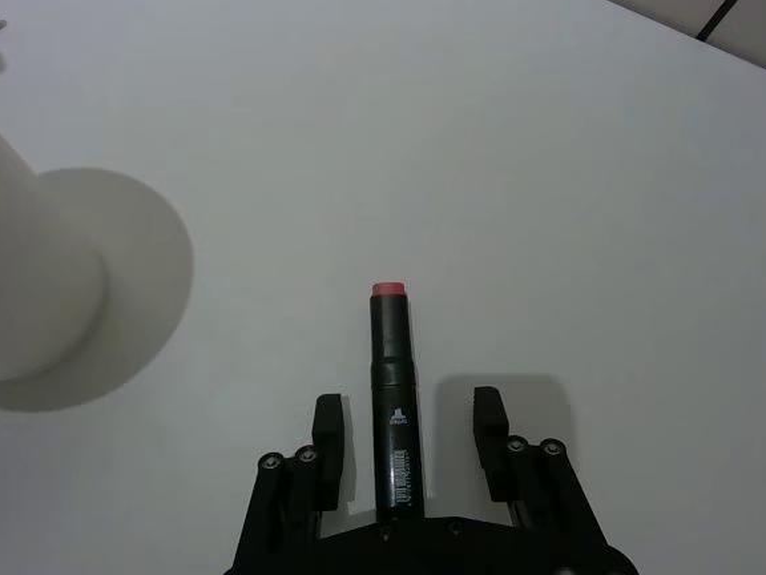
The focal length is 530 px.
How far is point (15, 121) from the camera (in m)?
0.236
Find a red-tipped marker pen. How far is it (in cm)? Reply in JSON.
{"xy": [390, 342], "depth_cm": 18.5}
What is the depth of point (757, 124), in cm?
25.1
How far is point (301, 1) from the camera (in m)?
0.266
